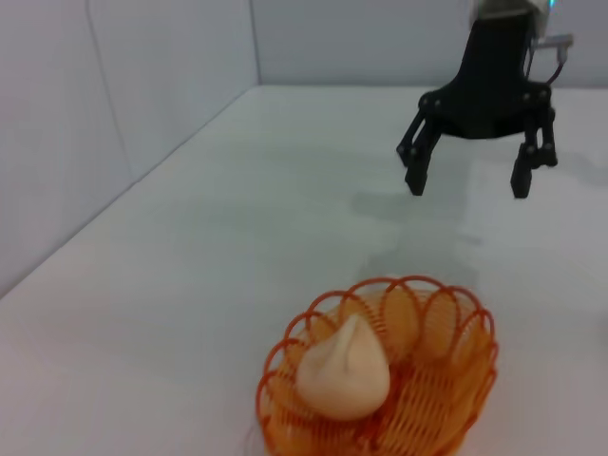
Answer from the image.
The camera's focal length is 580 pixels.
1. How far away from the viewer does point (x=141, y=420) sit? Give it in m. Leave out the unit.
0.386
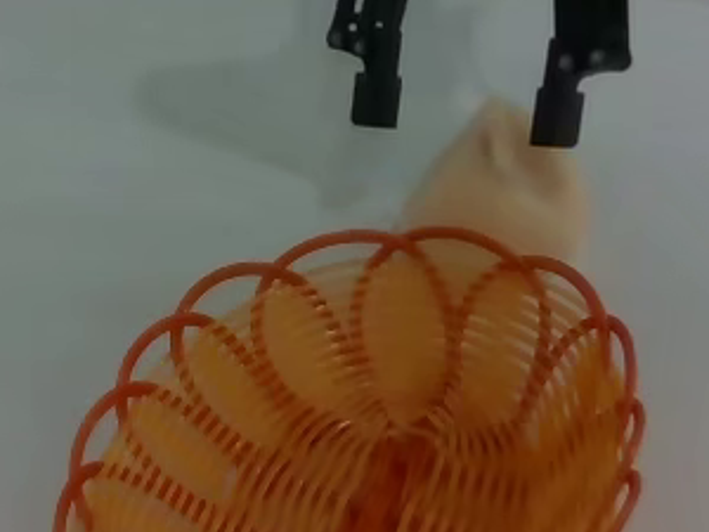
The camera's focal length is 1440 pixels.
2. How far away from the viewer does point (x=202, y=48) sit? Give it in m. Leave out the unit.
0.614
